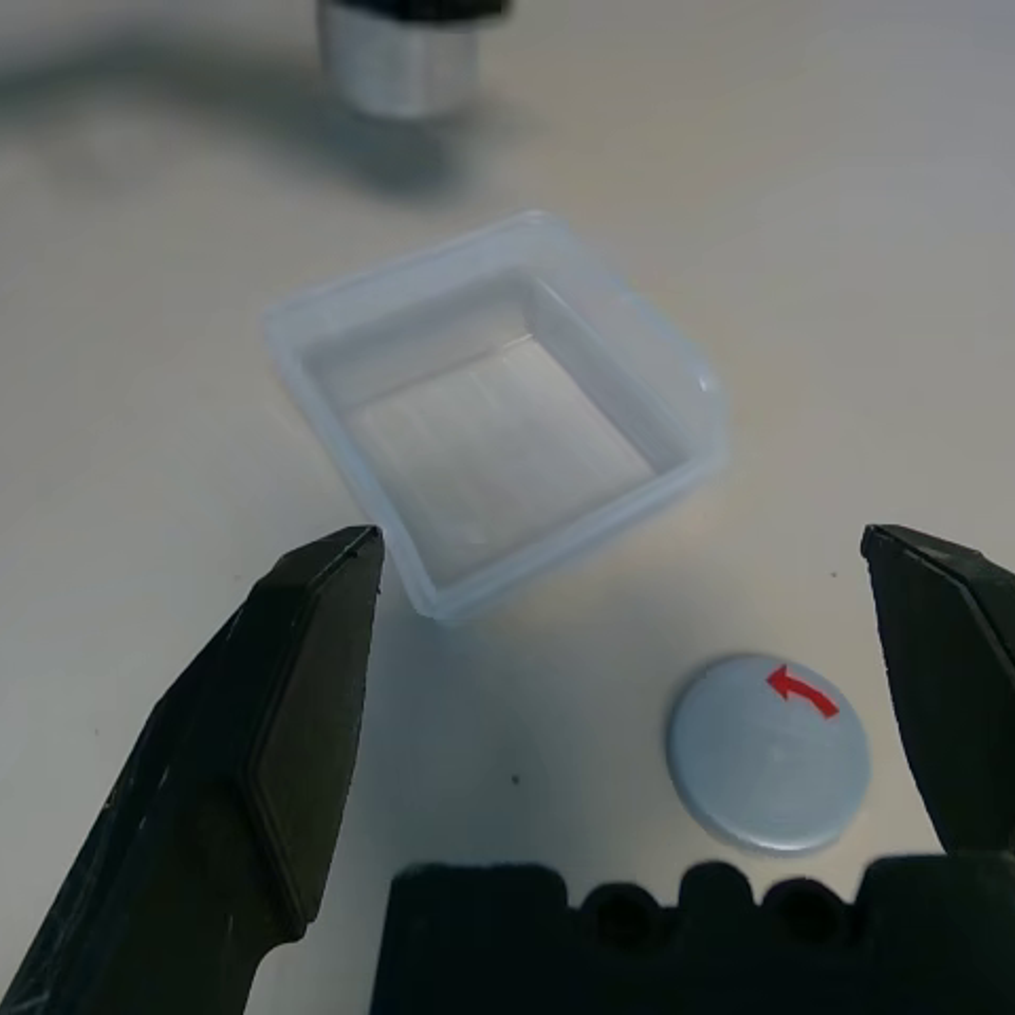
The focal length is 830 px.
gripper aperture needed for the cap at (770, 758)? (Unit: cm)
approximately 5.4 cm
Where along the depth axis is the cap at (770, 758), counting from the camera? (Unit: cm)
approximately 21.8 cm
